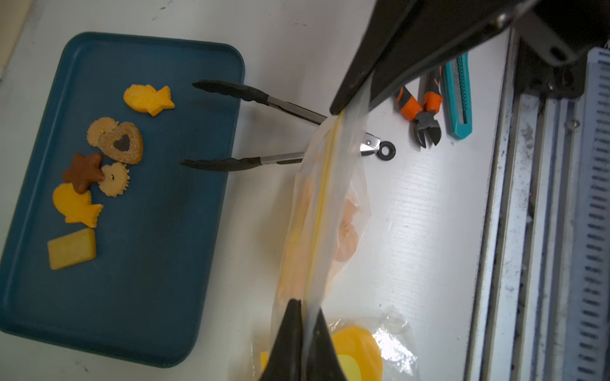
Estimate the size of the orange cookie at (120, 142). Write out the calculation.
Actual span ≈ 4.8 cm
Edges: (113, 130), (134, 164)
Apparent span = sqrt((134 - 113)^2 + (164 - 130)^2) = 40 px
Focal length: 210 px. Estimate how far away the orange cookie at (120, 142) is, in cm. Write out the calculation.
Distance = focal length * actual span / apparent span = 210 * 4.8 / 40 = 25.2 cm
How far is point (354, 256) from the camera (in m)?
0.252
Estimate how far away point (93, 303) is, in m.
0.260
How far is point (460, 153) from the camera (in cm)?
26.1
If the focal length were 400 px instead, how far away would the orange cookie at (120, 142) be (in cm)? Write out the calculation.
Distance = focal length * actual span / apparent span = 400 * 4.8 / 40 = 48.0 cm
